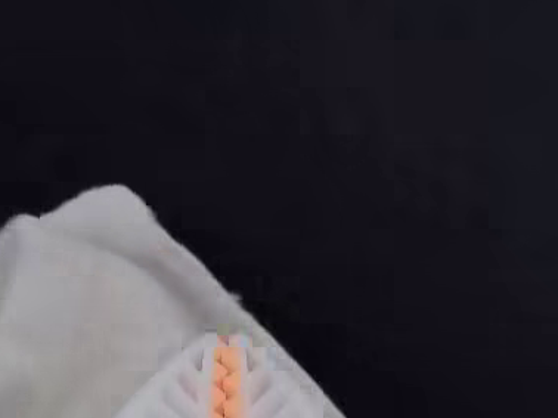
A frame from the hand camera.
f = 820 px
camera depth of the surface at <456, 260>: 0.232 m
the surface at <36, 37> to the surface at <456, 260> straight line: 0.180 m
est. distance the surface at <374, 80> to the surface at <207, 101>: 0.057 m
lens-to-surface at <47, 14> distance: 0.306 m
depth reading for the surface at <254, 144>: 0.264 m
